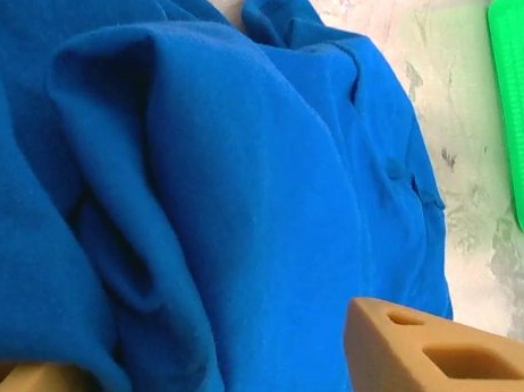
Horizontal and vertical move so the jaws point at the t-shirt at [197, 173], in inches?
Left: 0 inches and up: 1 inch
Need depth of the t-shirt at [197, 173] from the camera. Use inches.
~4 inches
